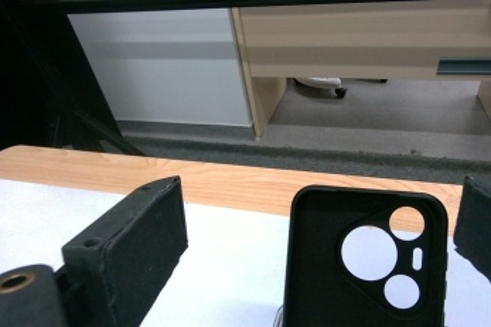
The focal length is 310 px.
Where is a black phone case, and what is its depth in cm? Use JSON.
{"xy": [338, 307], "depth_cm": 16.1}
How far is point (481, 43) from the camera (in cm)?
109.3
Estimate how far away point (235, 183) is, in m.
0.390
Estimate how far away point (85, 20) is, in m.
1.350
